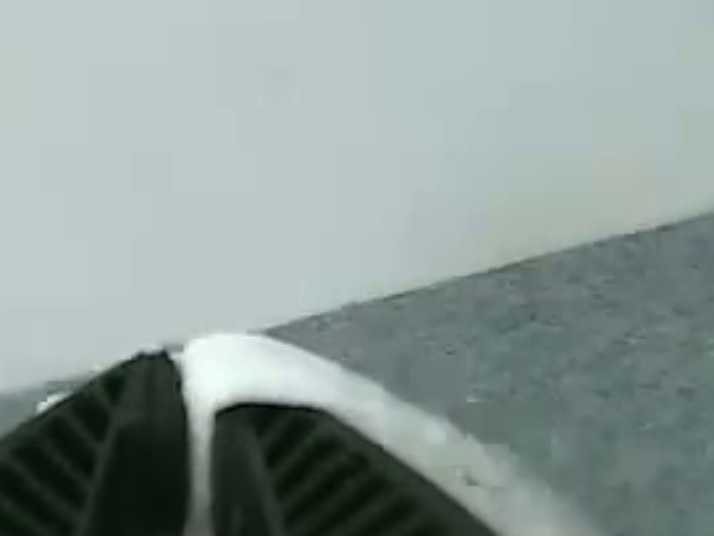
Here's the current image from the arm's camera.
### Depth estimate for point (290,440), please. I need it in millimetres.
121

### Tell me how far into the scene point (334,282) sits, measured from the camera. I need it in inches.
25.8

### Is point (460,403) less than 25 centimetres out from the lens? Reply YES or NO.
NO.

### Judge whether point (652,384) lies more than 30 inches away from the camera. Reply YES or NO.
NO.

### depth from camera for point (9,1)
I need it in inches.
21.4

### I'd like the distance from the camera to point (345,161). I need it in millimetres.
617

